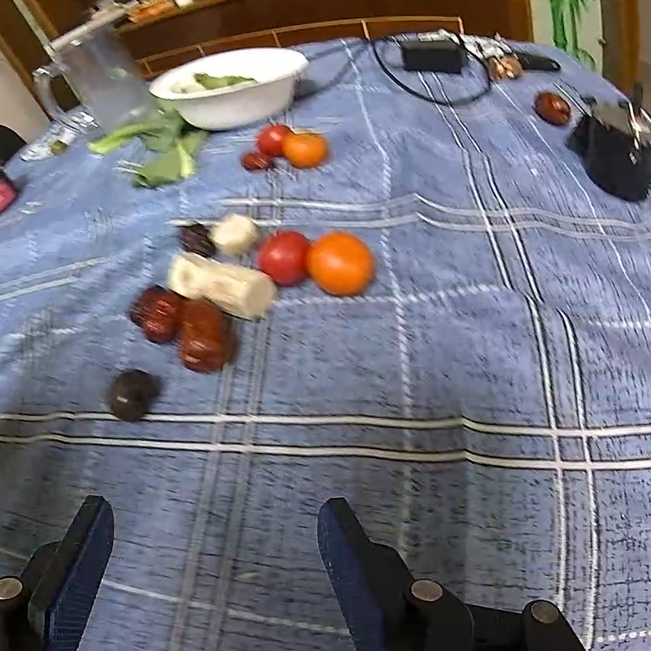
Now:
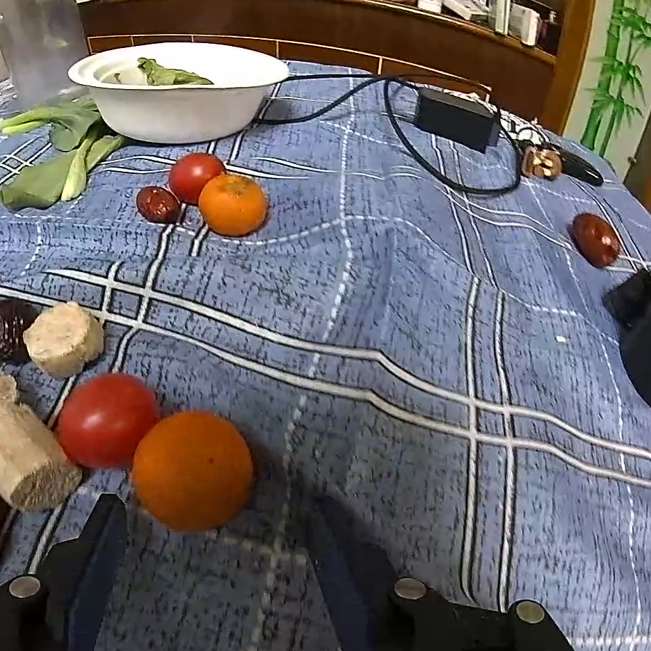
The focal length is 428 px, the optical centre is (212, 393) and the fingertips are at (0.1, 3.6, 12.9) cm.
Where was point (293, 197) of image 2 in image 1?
[340, 136]
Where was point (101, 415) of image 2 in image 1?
[281, 252]
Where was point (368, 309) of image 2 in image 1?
[405, 178]
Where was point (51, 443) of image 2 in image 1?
[257, 270]
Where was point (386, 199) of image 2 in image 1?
[398, 123]
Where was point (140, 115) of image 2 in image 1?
[213, 112]
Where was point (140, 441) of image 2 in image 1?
[308, 259]
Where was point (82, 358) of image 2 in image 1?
[251, 239]
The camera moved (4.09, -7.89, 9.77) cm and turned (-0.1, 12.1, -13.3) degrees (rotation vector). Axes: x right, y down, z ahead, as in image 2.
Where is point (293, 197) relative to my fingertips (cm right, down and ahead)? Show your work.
Match in image 1: (340, 136)
Lens distortion: too large to triangulate
Depth by eye ≈ 19.8 cm
Right of the camera ≈ 4.1 cm
Down from the camera ≈ -9.9 cm
From the fingertips = (right, down, depth) − fingertips = (4.1, -9.9, 19.8) − (0.1, 3.6, 12.9) = (4.0, -13.5, 6.9) cm
Between the fingers? no
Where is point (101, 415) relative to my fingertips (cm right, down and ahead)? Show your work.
Match in image 1: (281, 252)
Lens distortion: too large to triangulate
Depth by eye ≈ 12.2 cm
Right of the camera ≈ -3.3 cm
Down from the camera ≈ 0.7 cm
From the fingertips = (right, down, depth) − fingertips = (-3.3, 0.7, 12.2) − (0.1, 3.6, 12.9) = (-3.4, -2.9, -0.7) cm
Between the fingers? no
